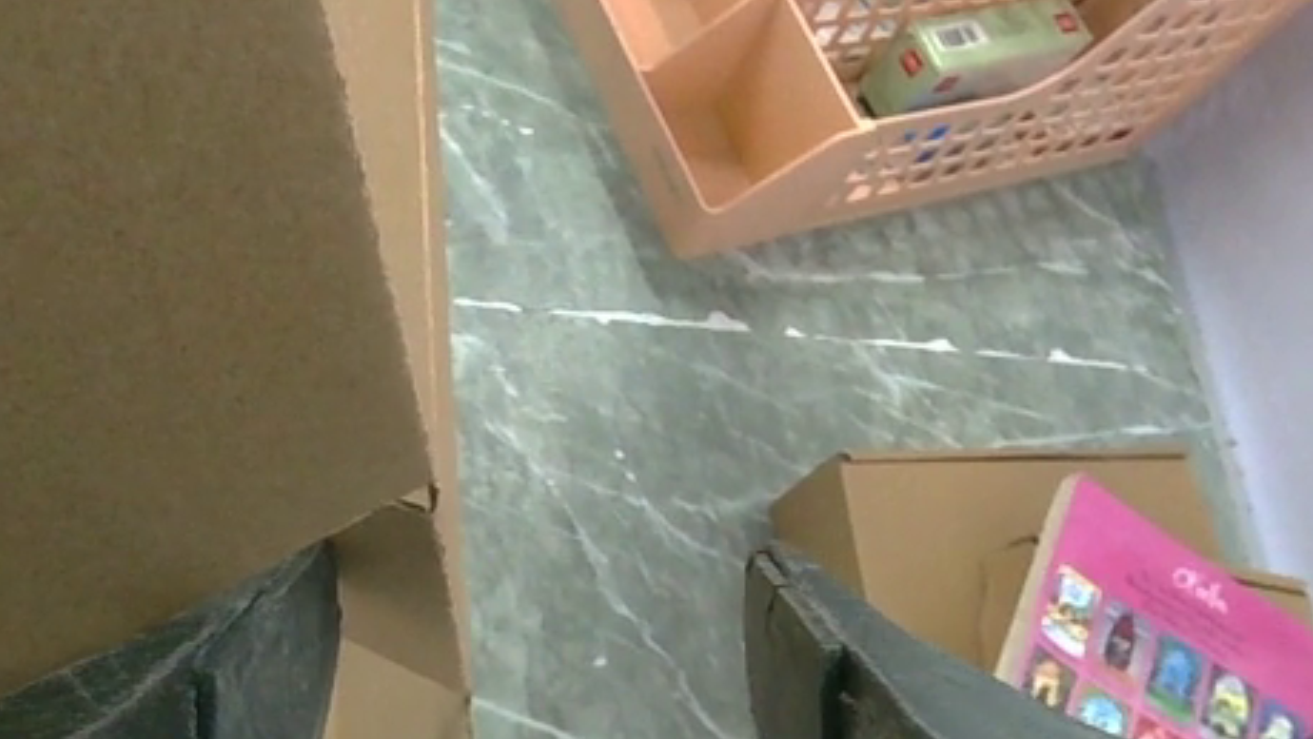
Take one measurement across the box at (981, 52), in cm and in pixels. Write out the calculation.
True size ≈ 12.6 cm
Edge pixels: (867, 75), (1089, 32)
Apparent size = √((1089 − 867)² + (75 − 32)²) = 226 px
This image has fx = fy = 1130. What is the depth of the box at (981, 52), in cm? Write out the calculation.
Depth = focal length × true size / apparent size = 1130 × 12.6 / 226 = 63.0 cm
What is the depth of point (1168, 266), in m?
0.648
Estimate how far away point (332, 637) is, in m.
0.125
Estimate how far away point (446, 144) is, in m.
0.539
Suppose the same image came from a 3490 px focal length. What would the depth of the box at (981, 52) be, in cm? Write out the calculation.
Depth = focal length × true size / apparent size = 3490 × 12.6 / 226 = 194.6 cm
